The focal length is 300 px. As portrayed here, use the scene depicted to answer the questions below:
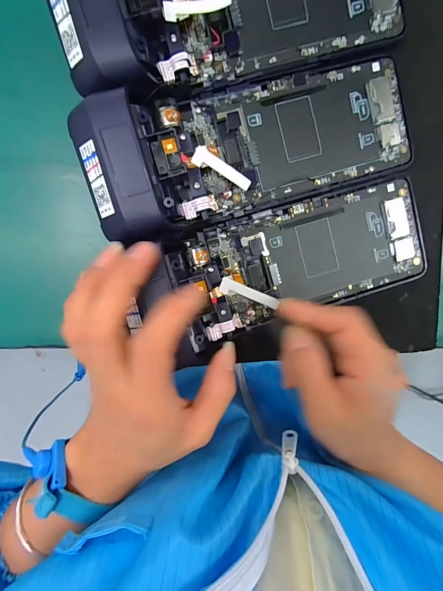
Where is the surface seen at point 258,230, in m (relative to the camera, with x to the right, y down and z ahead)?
(0.027, -0.046, 0.217)

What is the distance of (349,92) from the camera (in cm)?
21.3

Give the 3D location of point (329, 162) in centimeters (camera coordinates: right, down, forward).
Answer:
(7.7, -9.5, 21.6)

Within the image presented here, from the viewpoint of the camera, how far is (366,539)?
169mm

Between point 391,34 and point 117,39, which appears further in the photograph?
point 391,34

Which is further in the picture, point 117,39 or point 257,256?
point 257,256

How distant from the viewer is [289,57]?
0.204 meters

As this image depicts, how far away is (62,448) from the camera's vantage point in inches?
8.04

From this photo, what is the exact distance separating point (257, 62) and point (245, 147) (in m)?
0.057

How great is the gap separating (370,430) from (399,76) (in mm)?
244

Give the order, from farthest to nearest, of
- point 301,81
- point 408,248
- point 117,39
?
point 408,248
point 301,81
point 117,39

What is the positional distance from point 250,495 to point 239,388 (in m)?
0.176

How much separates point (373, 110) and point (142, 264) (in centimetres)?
19.8

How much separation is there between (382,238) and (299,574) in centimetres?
21.9

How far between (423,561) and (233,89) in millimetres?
293

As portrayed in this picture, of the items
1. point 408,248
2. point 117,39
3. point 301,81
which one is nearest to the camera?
point 117,39

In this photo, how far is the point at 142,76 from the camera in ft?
0.549

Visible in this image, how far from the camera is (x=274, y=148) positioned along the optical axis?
21.1 cm

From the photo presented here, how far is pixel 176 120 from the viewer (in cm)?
18.2

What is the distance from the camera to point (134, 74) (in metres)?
0.165

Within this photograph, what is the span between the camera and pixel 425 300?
0.820 ft

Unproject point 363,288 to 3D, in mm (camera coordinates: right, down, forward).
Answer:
(108, -5, 231)
